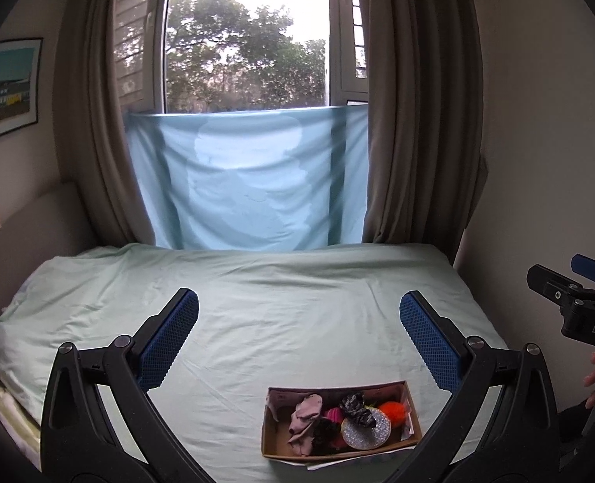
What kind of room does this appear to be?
A bedroom
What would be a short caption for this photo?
Gripper over a box of small items
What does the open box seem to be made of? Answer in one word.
Cardboard
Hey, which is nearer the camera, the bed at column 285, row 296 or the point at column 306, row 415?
The point at column 306, row 415
